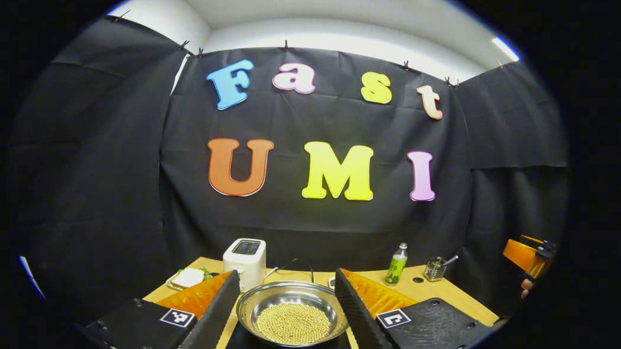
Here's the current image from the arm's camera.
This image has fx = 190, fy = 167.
Where along the depth axis is the point at <303, 51>, counting from the camera?
The depth is 82.4 cm.
What distance is the point at <346, 231> from the camera at?
Depth: 78.1 cm.
What's the distance from my viewpoint to the point at <357, 104>?
Maybe 82.0 cm.
Where along the depth axis is the point at <136, 257>, counting from the camera?
50.3 cm, roughly.
Does the point at <216, 94> fall at a range of less than 140 cm from the camera? (Y/N)
Y
The point at <303, 51> and the point at <214, 218>: distance?
It comes to 106.2 cm.
What distance separates the point at <214, 218> from the camera?
That's 74.1 cm.
